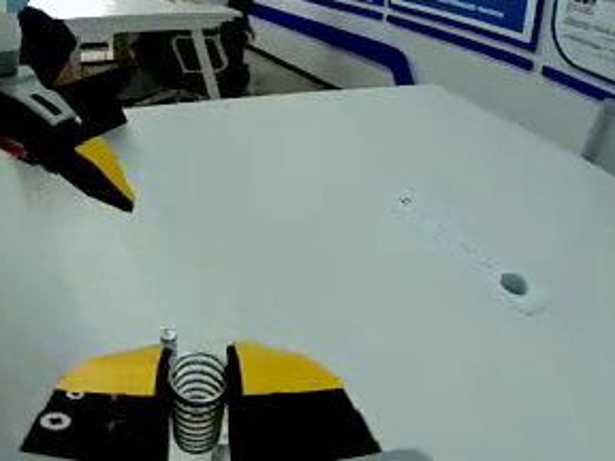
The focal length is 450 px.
which farther the surface at (498, 180) or the surface at (75, 346): surface at (498, 180)
camera range to the surface at (210, 197) (m): 0.591
direct distance the surface at (75, 346)–the surface at (280, 1) (m): 4.094
deeper object, the surface at (280, 1) vs the surface at (163, 193): surface at (280, 1)
distance camera to the surface at (374, 146) (m): 0.812
